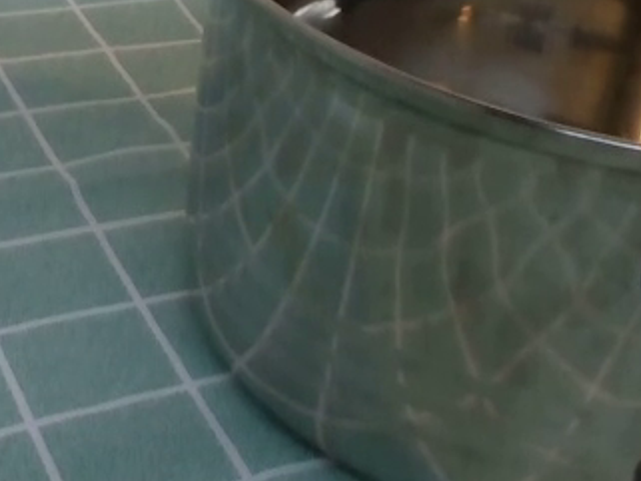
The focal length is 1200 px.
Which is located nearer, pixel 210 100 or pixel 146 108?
pixel 210 100

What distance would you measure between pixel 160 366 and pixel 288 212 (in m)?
0.081

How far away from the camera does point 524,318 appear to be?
0.285 m

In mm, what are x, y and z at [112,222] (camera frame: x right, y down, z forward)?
(-72, -6, 412)

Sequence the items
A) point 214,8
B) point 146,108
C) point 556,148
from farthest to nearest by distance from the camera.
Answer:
point 146,108, point 214,8, point 556,148

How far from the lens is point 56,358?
354 mm

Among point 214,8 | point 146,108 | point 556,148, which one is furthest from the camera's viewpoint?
point 146,108

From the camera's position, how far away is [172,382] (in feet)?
1.166

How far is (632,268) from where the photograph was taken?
0.273 metres

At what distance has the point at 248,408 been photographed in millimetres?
352

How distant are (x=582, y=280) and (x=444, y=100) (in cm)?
5.3

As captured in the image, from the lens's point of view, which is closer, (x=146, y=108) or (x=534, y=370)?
(x=534, y=370)

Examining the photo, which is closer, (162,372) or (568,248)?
(568,248)

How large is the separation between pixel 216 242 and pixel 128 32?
20.5 cm

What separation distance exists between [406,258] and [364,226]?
13mm

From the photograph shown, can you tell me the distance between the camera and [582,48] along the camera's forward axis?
44.5 cm

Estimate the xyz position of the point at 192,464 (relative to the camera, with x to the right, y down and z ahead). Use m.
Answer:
(-0.035, 0.062, 0.332)

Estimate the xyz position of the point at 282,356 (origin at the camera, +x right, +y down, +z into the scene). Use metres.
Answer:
(-0.010, 0.032, 0.331)

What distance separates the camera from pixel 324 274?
306 millimetres

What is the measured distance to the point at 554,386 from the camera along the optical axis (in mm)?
296

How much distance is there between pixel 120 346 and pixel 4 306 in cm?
3.9

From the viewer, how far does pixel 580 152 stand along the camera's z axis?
0.254m

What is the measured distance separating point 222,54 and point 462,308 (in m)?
0.091
